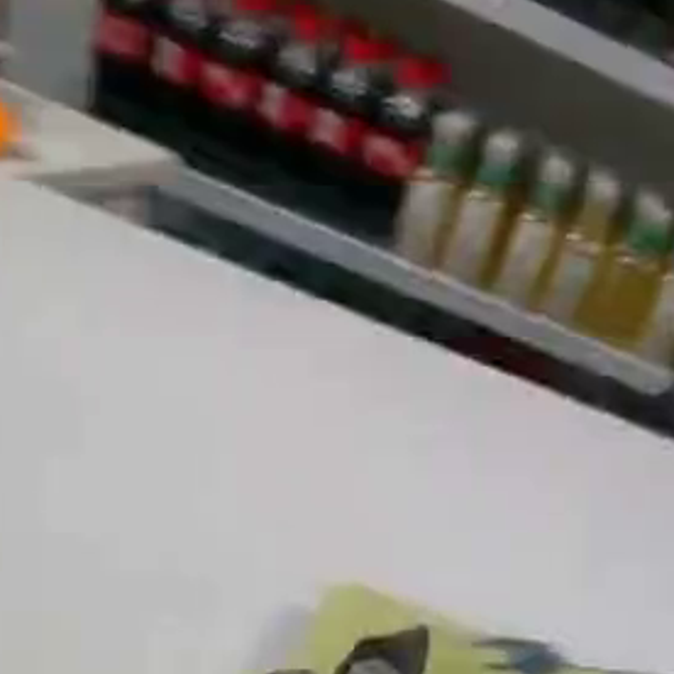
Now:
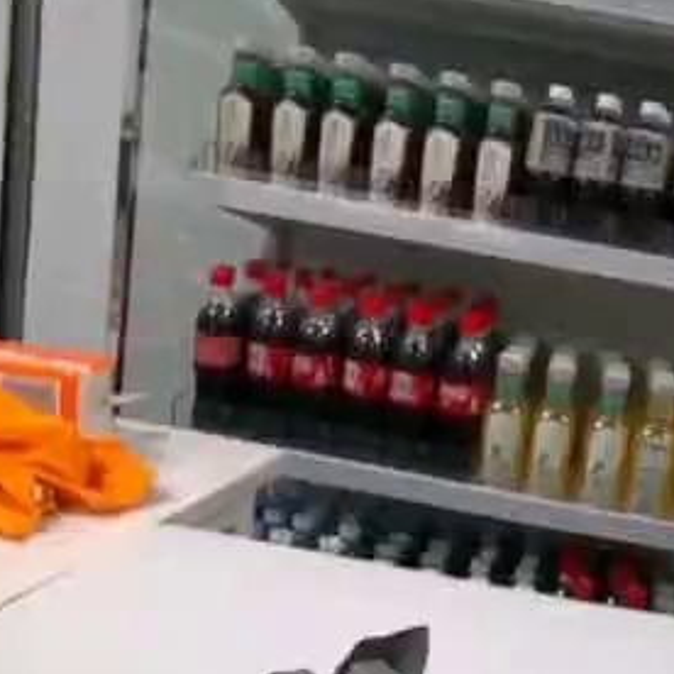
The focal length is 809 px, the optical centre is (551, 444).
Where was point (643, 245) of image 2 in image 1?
[615, 32]
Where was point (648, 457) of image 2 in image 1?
[571, 264]
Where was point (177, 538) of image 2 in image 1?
[38, 200]
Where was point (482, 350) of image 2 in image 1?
[419, 108]
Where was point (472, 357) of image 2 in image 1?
[407, 113]
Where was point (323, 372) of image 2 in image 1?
[240, 90]
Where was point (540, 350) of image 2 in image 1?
[482, 124]
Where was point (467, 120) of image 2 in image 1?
out of view
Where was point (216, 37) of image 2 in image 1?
out of view
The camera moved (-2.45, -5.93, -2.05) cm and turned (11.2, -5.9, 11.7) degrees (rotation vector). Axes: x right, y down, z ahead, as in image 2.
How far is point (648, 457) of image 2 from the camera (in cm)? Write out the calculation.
Match in image 1: (571, 264)
Lens distortion: small
Without the rotation = (571, 264) rotated by (-11.2, 5.9, -11.7) degrees = (633, 415)
Shift in y = 415 - 457 = -42 px
Pixels from centre = 415 - 444 = -29 px
Depth = (focal length * move down - pixels from centre * move ahead) / shift = (809 * (-5.93) - (-29) * (-2.05)) / (-42) = (-4797.37 - 59.45) / (-42) = -4856.82 / (-42) = 115.6 cm
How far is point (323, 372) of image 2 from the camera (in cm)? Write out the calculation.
Match in image 1: (240, 90)
Lens distortion: small
Without the rotation = (240, 90) rotated by (-11.2, 5.9, -11.7) degrees = (302, 328)
Shift in y = 328 - 372 = -44 px
Pixels from centre = 328 - 444 = -116 px
Depth = (focal length * move down - pixels from centre * move ahead) / shift = (809 * (-5.93) - (-116) * (-2.05)) / (-44) = (-4797.37 - 237.8) / (-44) = -5035.17 / (-44) = 114.4 cm
